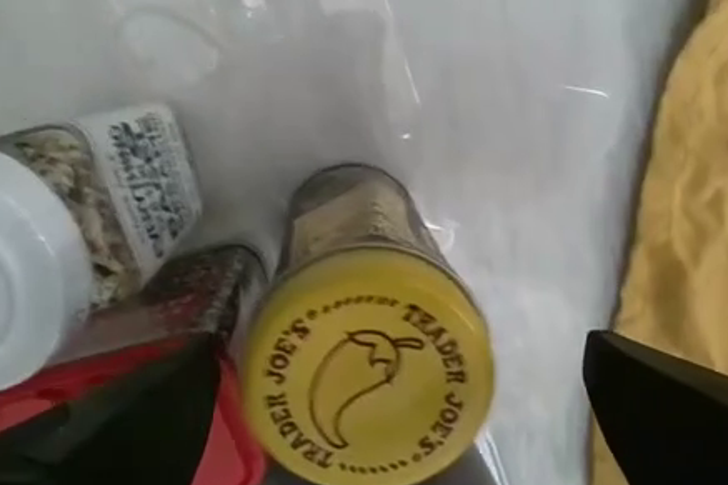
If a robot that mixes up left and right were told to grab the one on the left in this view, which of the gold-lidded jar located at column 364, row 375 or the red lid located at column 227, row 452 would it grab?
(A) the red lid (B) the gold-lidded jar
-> (B) the gold-lidded jar
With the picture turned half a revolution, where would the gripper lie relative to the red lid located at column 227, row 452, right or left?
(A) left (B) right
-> (A) left
